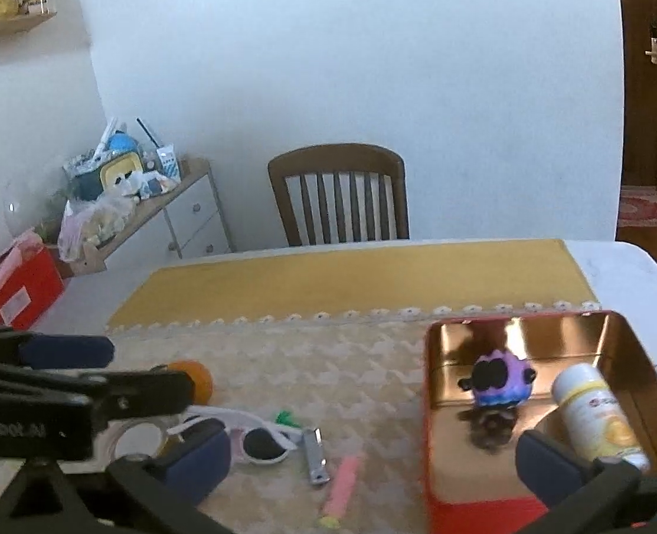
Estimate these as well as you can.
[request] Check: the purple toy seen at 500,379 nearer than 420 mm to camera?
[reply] yes
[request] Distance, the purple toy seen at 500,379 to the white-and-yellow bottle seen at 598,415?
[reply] approximately 80 mm
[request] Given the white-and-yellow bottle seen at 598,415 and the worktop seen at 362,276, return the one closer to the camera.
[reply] the white-and-yellow bottle
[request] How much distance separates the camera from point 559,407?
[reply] approximately 287 mm
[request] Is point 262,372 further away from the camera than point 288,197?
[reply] no
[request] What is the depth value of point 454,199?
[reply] approximately 1280 mm
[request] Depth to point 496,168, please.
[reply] approximately 1210 mm
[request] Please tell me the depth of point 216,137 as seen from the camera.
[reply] approximately 1315 mm
